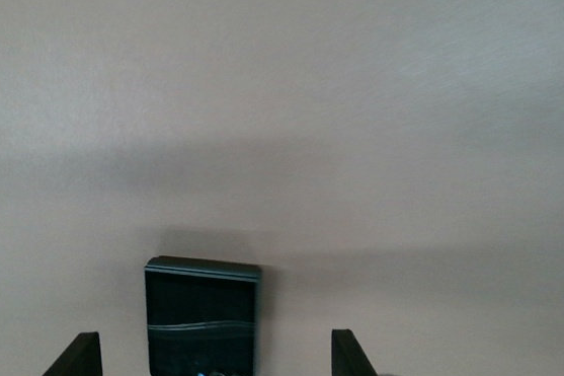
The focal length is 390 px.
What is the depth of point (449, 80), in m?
0.199
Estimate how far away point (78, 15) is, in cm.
23.0
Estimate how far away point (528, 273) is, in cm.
21.0
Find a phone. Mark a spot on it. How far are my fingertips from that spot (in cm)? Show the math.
Where the fingertips would meet: at (216, 337), depth ≈ 16.4 cm
Phone: at (203, 321), depth ≈ 23.9 cm
Ahead = object depth − fingertip depth = 23.9 − 16.4 = 7.5 cm
Right of the fingertips ≈ -1.3 cm
Down from the fingertips ≈ 1.7 cm
Distance = √(ahead² + right² + down²) = √(7.5² + (-1.3)² + 1.7²) = 7.8 cm
